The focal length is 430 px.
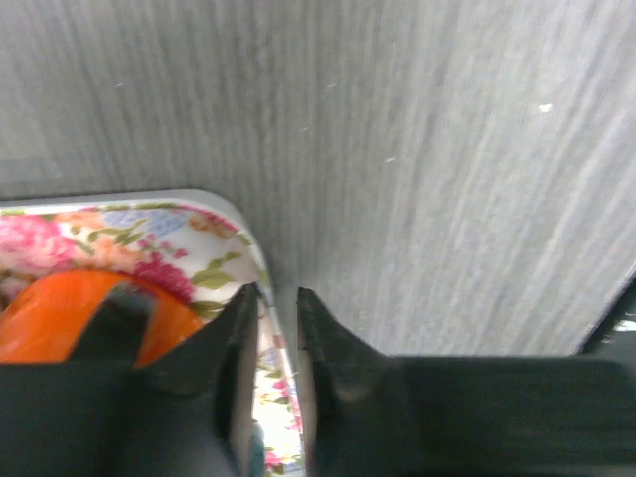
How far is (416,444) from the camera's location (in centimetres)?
3.1

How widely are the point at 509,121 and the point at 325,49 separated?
51mm

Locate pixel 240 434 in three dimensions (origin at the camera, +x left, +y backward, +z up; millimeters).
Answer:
(15, -84, -39)

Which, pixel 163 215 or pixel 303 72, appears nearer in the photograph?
pixel 303 72

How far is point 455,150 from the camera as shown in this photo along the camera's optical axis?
0.120 m

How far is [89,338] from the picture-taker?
12.2 cm

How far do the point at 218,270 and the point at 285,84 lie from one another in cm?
7.2

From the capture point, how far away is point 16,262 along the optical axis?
0.497 feet

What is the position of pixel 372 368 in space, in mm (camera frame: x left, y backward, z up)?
(-9, -77, -23)

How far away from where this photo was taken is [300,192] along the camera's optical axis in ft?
0.429

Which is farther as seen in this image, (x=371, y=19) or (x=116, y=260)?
(x=116, y=260)

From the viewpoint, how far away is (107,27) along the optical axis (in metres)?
0.101

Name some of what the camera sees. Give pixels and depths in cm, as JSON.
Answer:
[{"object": "orange cup", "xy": [51, 313], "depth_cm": 13.6}, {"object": "floral tray", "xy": [160, 229], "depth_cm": 14.1}]

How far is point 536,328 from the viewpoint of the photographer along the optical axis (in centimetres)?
16.7

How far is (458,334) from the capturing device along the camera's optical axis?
0.565ft

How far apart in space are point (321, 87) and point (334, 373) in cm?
7.1

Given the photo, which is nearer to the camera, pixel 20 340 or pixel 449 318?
pixel 20 340

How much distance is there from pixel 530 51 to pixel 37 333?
6.32 inches
